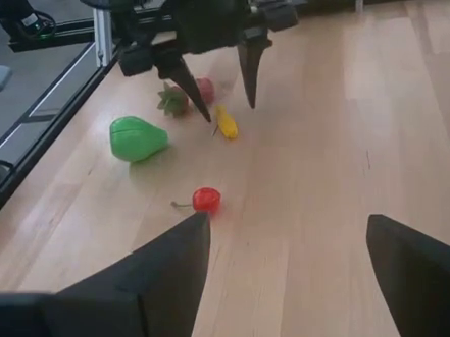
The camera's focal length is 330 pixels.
Q: Would a move to the left bring the gripper in line with the yellow toy banana at (229, 127)?
(A) No
(B) Yes
A: B
Q: how far forward must the claw go to be level with the yellow toy banana at (229, 127)
(A) 0.270 m
(B) 0.415 m
(C) 0.639 m
A: A
